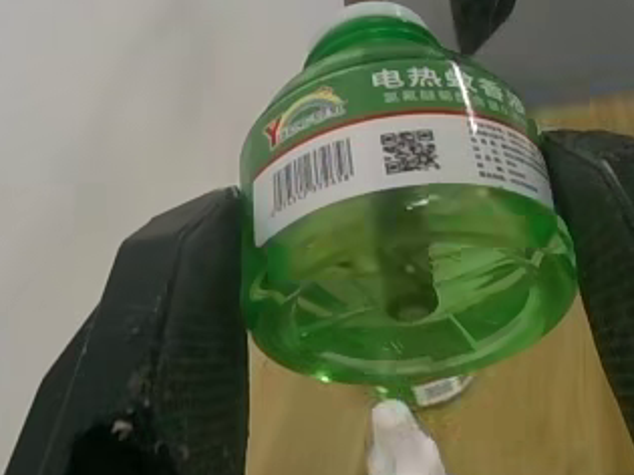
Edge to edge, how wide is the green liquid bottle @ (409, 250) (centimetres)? Roughly 4.6 centimetres
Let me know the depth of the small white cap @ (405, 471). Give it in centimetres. Roughly 28.2 centimetres
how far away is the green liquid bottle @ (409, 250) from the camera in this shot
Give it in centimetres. Roughly 9.1 centimetres
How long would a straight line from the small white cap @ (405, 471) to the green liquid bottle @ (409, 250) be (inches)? Roughly 8.6 inches
